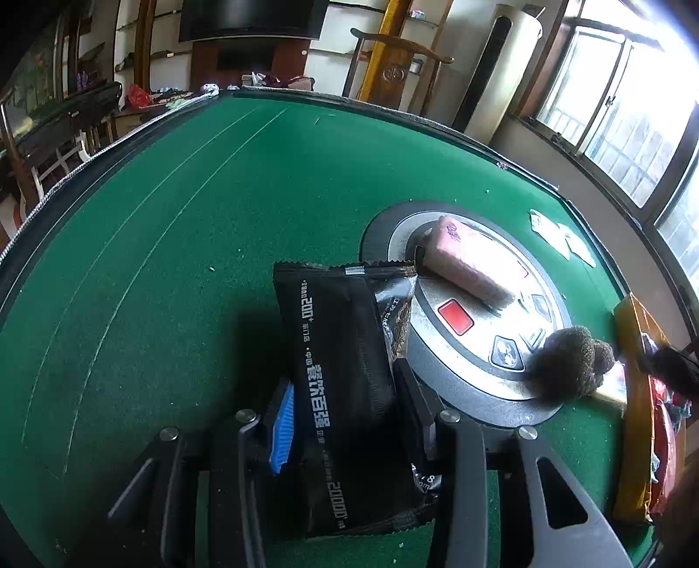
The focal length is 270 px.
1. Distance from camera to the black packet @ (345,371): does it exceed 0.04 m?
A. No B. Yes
B.
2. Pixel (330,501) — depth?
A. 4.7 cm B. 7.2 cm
B.
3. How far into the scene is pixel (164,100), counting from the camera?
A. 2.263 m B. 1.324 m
B.
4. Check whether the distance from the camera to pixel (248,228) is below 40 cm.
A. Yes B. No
A.
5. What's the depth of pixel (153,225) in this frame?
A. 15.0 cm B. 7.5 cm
A.
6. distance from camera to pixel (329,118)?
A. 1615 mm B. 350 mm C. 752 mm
B.
